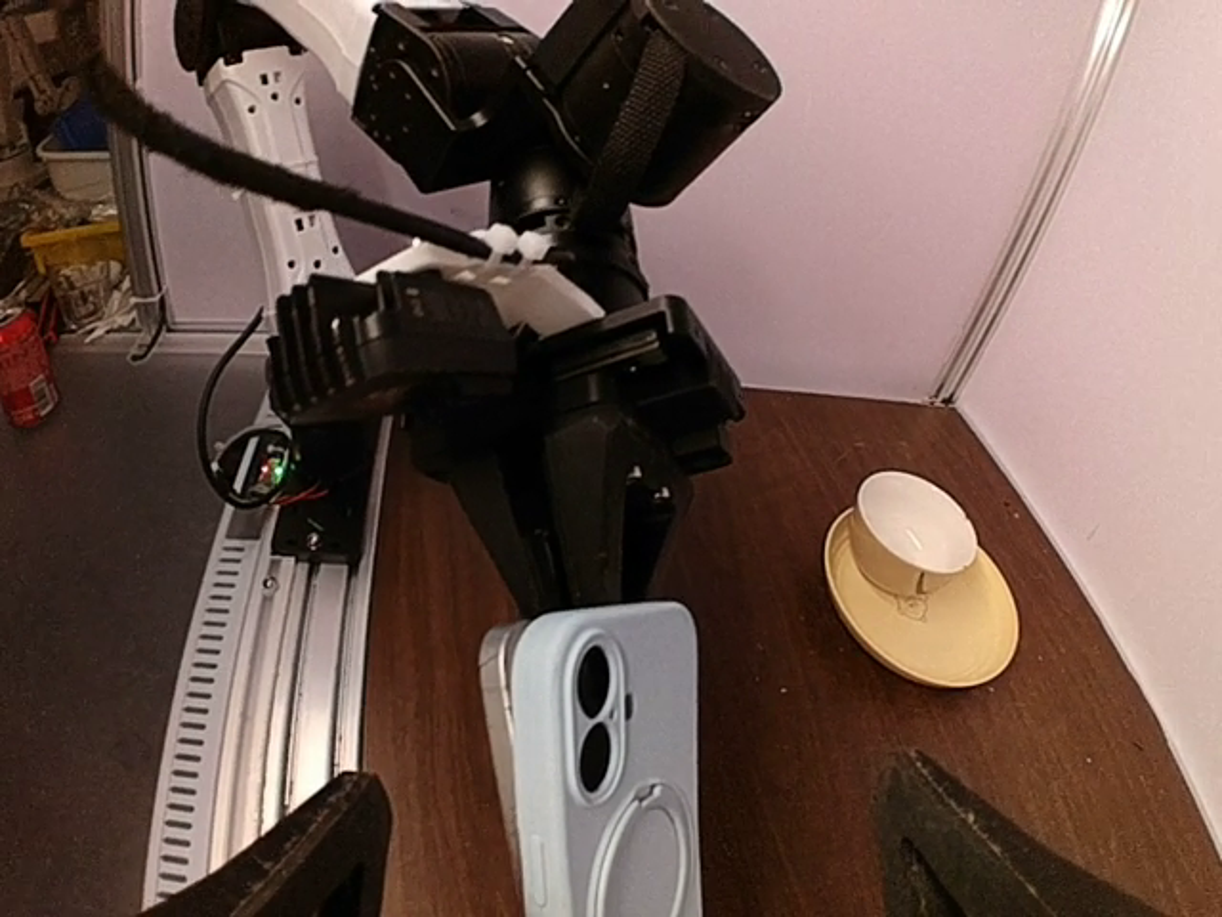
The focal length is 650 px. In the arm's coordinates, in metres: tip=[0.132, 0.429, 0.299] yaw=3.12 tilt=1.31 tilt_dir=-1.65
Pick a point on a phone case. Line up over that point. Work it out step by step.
Phone case: pixel (604, 734)
Going straight down, the gripper lands at: (590, 864)
Gap right in the image ≈ 0.000 m
Gap up in the image ≈ 0.028 m
Image right, in the arm's axes = (cos(yaw), sin(yaw)) = (cos(3.12), sin(3.12)) = (-1.000, 0.022)
Image up, in the arm's axes = (-sin(yaw), cos(yaw)) = (-0.022, -1.000)
Move = gap right * image right + gap up * image up = 0.000 * (-1.000, 0.022) + 0.028 * (-0.022, -1.000) = (-0.001, -0.028) m
Goal = tip + move = (0.132, 0.429) + (-0.001, -0.028) = (0.131, 0.401) m
Distance to move = sqrt((-0.001)^2 + (-0.028)^2) = 0.028 m
Lined up already (within 0.02 m)? 0.028 >= 0.02, so no
